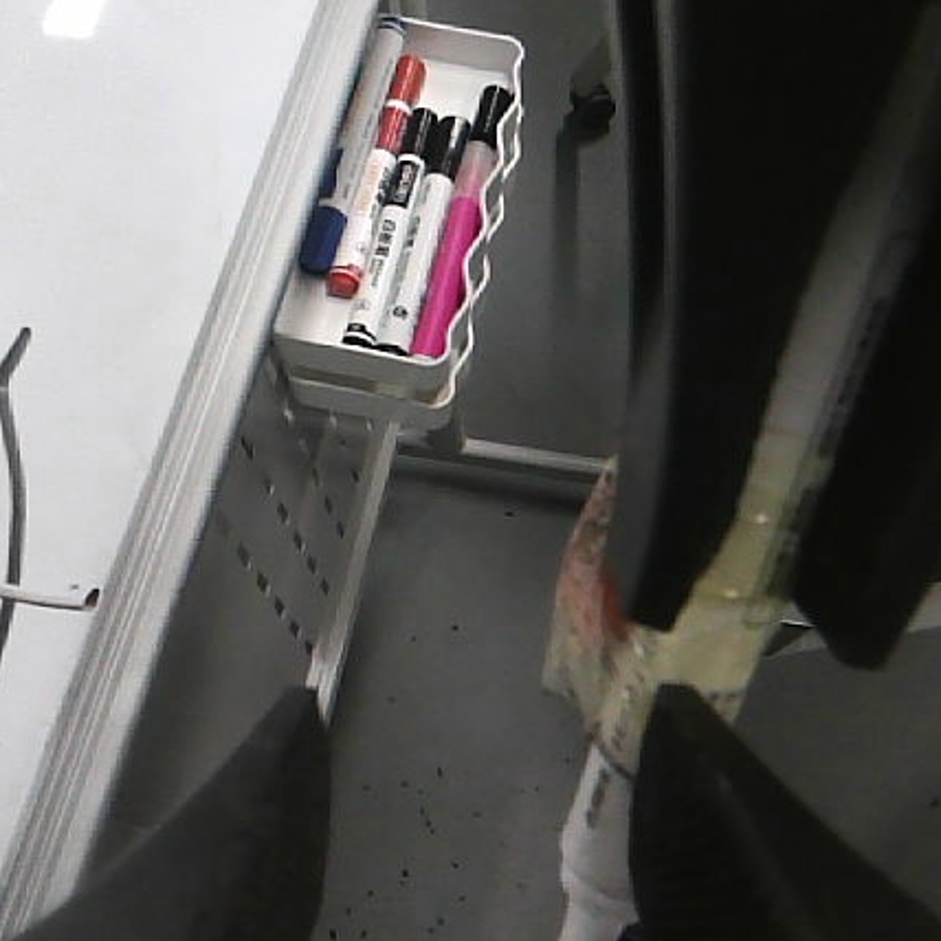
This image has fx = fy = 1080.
Would nudging the camera leftward bring the whiteboard near x=18, y=152 closer to the middle of the view?
yes

Where, left or right, would the whiteboard near x=18, y=152 be in a left-right mirrored copy of the picture?
right

